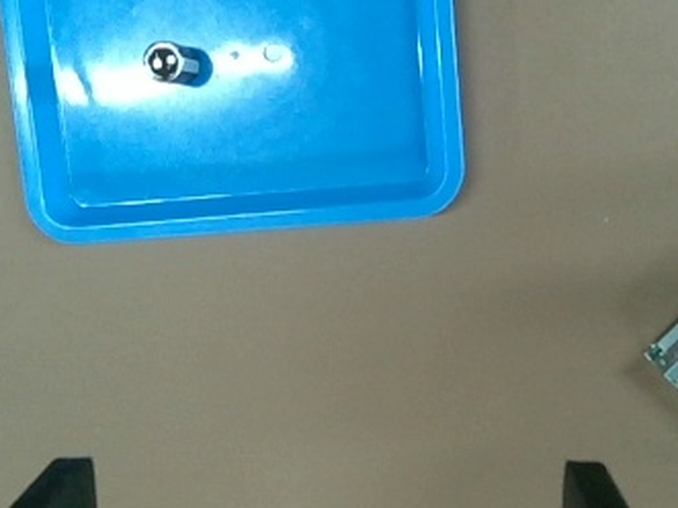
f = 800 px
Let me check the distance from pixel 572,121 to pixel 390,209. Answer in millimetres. 158 millimeters.
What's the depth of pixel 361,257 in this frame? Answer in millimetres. 633 millimeters.
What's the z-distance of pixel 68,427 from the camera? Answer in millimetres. 675 millimeters.
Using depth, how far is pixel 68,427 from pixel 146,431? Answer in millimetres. 65 millimeters.
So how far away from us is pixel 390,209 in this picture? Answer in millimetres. 597 millimeters.
